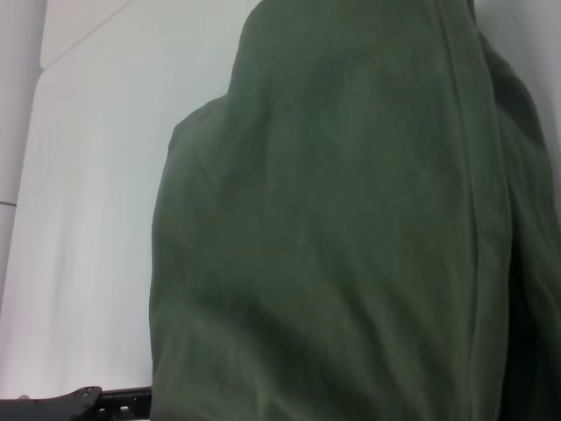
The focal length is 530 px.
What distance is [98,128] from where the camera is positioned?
598mm

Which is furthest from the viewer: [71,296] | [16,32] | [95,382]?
[16,32]

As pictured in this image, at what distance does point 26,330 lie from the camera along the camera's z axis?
0.664 meters

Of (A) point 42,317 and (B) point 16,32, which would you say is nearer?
(A) point 42,317

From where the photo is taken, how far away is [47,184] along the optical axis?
2.280 ft

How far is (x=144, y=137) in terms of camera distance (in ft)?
1.681

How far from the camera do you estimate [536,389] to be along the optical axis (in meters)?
0.201

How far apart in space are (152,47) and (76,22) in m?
0.249

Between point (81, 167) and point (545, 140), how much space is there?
1.736 ft

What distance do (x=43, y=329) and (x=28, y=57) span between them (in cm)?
44.0

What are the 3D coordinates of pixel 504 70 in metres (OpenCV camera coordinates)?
(0.094, -0.061, 0.230)

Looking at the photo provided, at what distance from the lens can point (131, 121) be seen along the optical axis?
0.538 m

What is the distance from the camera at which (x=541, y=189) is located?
0.692ft

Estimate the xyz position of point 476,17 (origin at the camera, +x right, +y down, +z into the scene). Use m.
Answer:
(0.088, -0.091, 0.248)

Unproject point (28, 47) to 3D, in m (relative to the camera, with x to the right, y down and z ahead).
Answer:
(-0.395, -0.253, 0.825)

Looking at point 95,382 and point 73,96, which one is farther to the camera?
point 73,96

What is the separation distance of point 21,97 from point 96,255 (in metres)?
0.403

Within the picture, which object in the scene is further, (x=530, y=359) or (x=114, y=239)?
(x=114, y=239)

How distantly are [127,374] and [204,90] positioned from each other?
24.9 centimetres

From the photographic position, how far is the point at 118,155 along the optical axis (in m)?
0.548

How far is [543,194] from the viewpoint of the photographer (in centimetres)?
21.0

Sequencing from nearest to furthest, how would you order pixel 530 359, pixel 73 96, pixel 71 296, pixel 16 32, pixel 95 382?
pixel 530 359 → pixel 95 382 → pixel 71 296 → pixel 73 96 → pixel 16 32

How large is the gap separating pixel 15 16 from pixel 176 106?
0.502m
